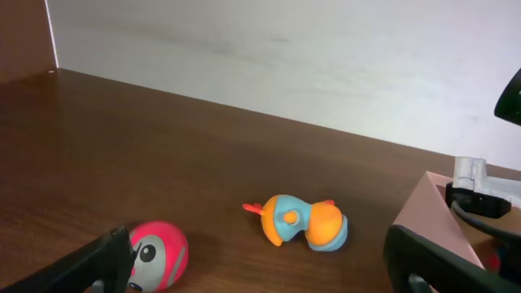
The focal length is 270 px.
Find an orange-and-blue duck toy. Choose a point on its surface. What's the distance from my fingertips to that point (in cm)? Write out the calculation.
Where the fingertips would meet: pixel (258, 240), depth ≈ 9.5 cm
Orange-and-blue duck toy: pixel (290, 216), depth ≈ 28.2 cm
Forward = object depth − fingertip depth = 28.2 − 9.5 = 18.7 cm
Right of the fingertips ≈ 3.2 cm
Down from the fingertips ≈ 4.0 cm
Distance = √(forward² + right² + down²) = √(18.7² + 3.2² + 4.0²) = 19.4 cm
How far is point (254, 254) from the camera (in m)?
0.288
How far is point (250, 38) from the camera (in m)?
0.550
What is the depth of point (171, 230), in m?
0.233
